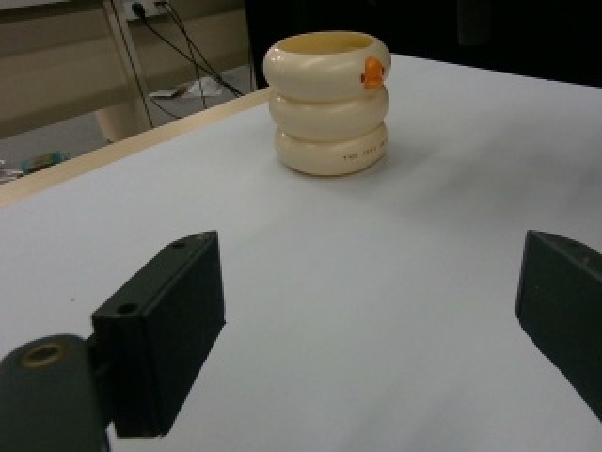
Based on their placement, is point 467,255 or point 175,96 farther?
point 175,96

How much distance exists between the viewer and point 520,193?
308mm

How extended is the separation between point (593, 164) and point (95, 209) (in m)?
0.421

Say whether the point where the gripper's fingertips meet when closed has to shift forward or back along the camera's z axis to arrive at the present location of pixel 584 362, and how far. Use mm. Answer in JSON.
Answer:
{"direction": "back", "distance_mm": 35}

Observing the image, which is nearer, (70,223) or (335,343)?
(335,343)

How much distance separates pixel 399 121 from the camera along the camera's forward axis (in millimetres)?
436

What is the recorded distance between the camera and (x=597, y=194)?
29.9 cm

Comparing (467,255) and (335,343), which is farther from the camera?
(467,255)

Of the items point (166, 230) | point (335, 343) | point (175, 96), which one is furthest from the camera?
point (175, 96)

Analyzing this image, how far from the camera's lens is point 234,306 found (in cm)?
23.9

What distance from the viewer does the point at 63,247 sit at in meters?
0.300

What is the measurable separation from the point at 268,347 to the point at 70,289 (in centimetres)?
13.7

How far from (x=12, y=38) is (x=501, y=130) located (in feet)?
4.564

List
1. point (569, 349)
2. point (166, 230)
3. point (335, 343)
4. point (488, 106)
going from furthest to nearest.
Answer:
point (488, 106) → point (166, 230) → point (335, 343) → point (569, 349)

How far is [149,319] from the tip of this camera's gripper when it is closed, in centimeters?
6.3

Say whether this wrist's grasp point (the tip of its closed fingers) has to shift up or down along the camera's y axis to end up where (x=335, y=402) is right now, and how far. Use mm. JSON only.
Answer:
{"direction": "down", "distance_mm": 74}

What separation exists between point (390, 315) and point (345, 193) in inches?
5.14

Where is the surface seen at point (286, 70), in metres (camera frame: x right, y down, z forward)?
(-0.010, -0.114, 0.301)

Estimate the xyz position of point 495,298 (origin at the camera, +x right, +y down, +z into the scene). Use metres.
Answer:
(0.112, 0.042, 0.225)

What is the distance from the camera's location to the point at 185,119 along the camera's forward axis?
0.530 m

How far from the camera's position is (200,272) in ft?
0.292

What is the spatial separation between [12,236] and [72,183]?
7.6 cm

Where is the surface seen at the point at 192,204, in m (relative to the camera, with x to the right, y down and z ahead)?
(-0.085, -0.017, 0.332)

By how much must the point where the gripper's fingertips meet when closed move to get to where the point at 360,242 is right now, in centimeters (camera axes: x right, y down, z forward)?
(2.0, 0.4, 16.6)

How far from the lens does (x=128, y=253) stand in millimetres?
288

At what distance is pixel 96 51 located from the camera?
4.466ft

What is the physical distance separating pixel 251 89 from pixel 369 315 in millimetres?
1610
